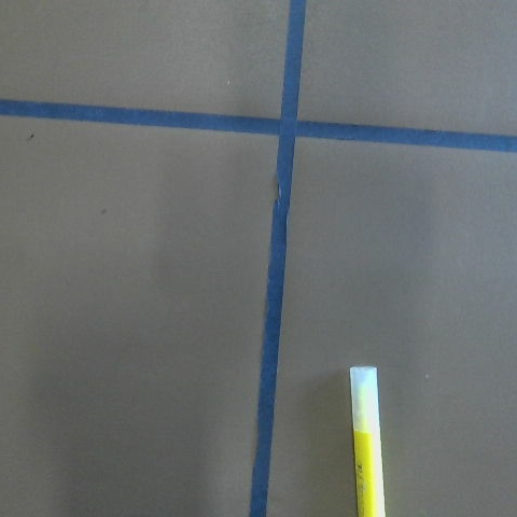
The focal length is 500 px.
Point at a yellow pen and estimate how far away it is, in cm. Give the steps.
Position in the image: (363, 376)
Edge pixels: (353, 442), (380, 441)
Span in the image = sqrt((380 - 353)^2 + (442 - 441)^2) = 27 px
Actual span ≈ 1.6 cm
Depth = focal length * actual span / span in the image = 500 * 1.6 / 27 = 29.6 cm
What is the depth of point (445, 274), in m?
0.306
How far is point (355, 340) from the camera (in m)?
0.304
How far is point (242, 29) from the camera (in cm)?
31.4
